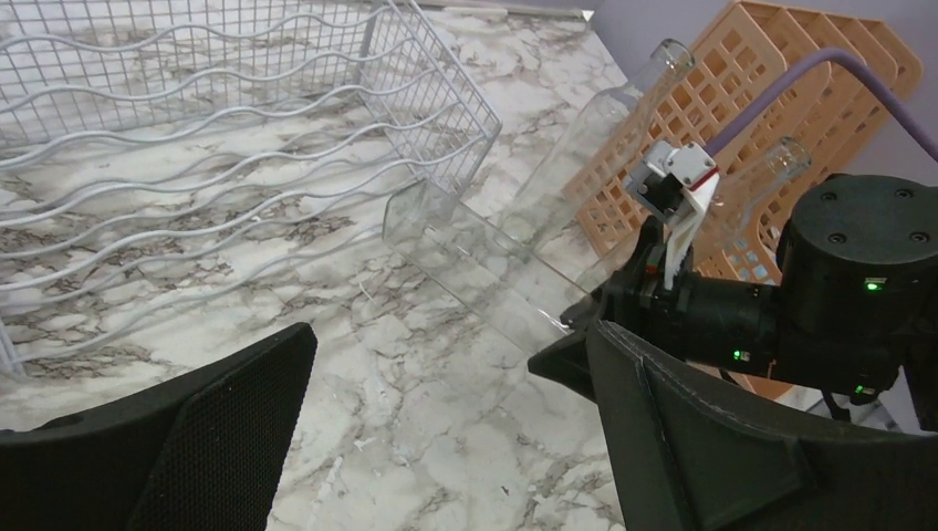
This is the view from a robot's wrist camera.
1. Would you be wrong to say the rack at (206,118) is in neither the centre nor the left of the picture?
Yes.
2. Going by the picture, should the rack at (206,118) be shifted right or left to make it more off-centre?
Left.
